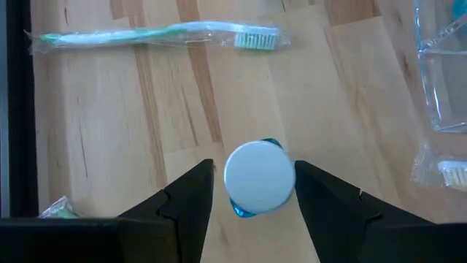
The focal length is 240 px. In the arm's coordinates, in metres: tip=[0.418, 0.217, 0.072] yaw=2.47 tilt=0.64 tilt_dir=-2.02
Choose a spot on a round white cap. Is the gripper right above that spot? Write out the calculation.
Round white cap: at (260, 177)
Spot straight below the gripper: (256, 174)
Error right in the image ≈ 0.004 m
Error up in the image ≈ -0.005 m
Image right, in the arm's axes = (cos(yaw), sin(yaw)) = (cos(2.47), sin(2.47)) = (-0.783, 0.622)
Image up, in the arm's axes = (-sin(yaw), cos(yaw)) = (-0.622, -0.783)
Move = error right × image right + error up × image up = 0.004 × (-0.783, 0.622) + (-0.005) × (-0.622, -0.783) = (0.000, 0.006) m
Target = tip + move = (0.418, 0.217) + (0.000, 0.006) = (0.418, 0.223) m
Distance to move = √(0.000² + 0.006²) = 0.006 m
Lined up (within 0.02 m)? 0.006 < 0.02, so yes
